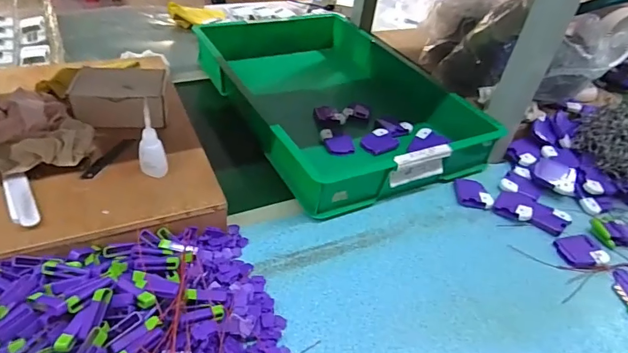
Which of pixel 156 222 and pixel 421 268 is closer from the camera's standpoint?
pixel 156 222

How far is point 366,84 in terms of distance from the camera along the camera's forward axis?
0.898 meters

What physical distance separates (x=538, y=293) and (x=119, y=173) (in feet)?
1.820

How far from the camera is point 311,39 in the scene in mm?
1020

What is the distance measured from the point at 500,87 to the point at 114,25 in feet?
2.906

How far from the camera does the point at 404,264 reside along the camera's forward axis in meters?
0.556

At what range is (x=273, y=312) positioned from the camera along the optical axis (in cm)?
47.3

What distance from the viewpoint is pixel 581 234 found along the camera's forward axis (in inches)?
24.41

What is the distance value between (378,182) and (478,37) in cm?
36.5

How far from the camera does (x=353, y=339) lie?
47.2 cm

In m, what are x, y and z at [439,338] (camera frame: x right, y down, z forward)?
(0.142, 0.185, 0.486)

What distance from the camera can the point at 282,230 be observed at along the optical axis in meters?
0.579

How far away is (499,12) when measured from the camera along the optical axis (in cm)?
72.1

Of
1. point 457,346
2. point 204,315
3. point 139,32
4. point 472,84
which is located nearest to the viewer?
point 204,315

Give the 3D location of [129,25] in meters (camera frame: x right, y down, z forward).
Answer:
(-0.453, -0.372, 1.039)

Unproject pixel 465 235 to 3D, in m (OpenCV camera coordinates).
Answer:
(0.214, 0.084, 0.609)

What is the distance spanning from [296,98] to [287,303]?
486 millimetres

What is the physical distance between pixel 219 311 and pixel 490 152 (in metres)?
0.523

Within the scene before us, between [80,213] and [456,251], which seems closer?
[80,213]

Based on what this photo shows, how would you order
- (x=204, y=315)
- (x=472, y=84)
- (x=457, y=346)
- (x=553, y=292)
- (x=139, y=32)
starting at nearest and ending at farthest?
(x=204, y=315) < (x=457, y=346) < (x=553, y=292) < (x=472, y=84) < (x=139, y=32)

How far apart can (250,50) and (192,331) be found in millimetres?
725

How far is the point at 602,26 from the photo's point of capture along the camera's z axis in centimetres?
73.2

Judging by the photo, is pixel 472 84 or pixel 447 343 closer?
pixel 447 343
